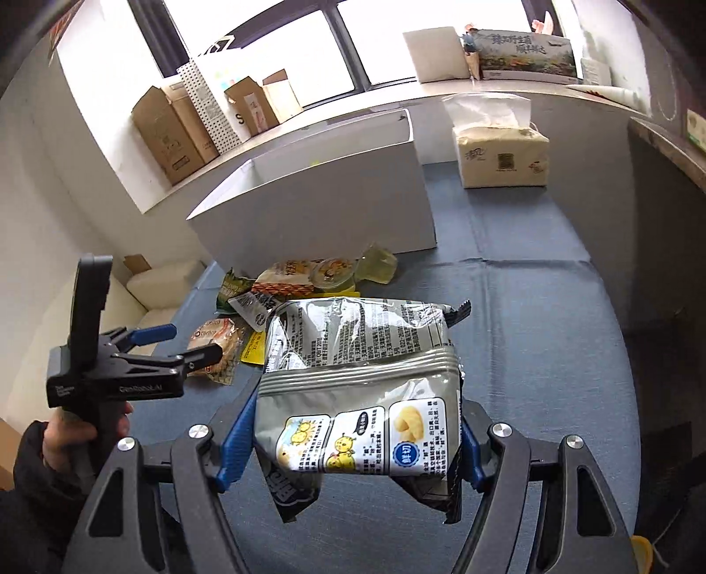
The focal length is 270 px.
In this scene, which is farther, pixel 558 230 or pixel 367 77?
pixel 367 77

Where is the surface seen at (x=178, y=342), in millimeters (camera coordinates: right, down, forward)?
(-239, 52, 329)

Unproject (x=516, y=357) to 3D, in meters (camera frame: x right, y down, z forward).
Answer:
(0.124, 0.038, 0.170)

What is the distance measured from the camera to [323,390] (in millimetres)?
89

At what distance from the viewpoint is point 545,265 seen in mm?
209

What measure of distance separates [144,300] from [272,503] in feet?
4.287

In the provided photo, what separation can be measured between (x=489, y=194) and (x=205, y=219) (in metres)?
0.367

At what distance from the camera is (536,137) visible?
239 millimetres

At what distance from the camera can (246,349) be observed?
0.269m

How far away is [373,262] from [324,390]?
0.178 meters

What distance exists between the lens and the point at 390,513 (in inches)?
5.22

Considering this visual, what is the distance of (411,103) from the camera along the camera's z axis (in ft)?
1.181

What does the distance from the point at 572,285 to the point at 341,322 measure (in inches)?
8.72

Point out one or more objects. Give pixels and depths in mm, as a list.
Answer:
- silver chip bag [360, 389]: 86 mm

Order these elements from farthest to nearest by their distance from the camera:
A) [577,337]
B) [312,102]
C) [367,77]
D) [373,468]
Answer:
[312,102] > [367,77] > [577,337] > [373,468]

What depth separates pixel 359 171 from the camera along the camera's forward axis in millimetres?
224

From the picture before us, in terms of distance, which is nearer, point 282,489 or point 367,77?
point 282,489

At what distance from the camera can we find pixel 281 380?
96 millimetres
